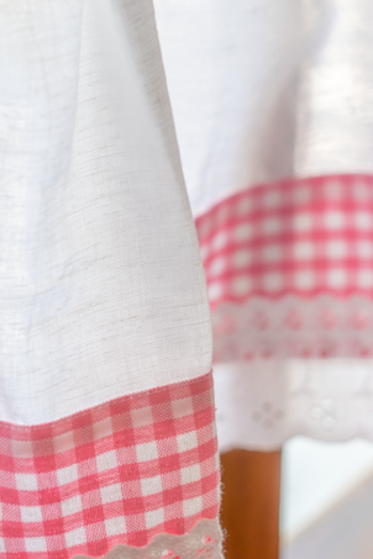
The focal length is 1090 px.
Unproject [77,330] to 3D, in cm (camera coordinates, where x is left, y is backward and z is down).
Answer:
(5, -54, 2)

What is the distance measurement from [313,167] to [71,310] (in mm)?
239

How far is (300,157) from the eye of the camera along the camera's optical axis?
0.71 meters

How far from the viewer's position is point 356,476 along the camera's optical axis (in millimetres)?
1217

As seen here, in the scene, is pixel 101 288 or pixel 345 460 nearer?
pixel 101 288

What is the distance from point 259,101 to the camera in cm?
66

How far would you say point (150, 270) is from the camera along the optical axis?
20.9 inches

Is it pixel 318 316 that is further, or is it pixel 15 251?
pixel 318 316

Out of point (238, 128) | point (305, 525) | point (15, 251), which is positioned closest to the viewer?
point (15, 251)

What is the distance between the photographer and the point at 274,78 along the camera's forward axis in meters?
0.66

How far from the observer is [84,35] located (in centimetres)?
50

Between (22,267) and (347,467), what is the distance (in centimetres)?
78

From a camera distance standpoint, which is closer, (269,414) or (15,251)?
(15,251)

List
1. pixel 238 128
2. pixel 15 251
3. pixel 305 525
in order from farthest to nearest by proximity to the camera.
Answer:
pixel 305 525 → pixel 238 128 → pixel 15 251

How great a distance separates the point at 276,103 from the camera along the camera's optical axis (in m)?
0.68

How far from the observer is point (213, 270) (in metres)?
0.71

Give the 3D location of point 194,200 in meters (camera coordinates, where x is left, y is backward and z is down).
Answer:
(0.00, -0.67, -0.05)

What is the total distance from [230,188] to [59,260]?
192 millimetres

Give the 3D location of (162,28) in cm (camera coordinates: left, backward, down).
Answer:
(1, -61, -14)

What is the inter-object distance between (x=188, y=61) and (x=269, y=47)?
0.18 feet

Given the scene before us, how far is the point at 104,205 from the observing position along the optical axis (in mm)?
520

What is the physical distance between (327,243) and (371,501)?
1.73ft

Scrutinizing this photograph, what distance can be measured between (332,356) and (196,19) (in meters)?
0.25
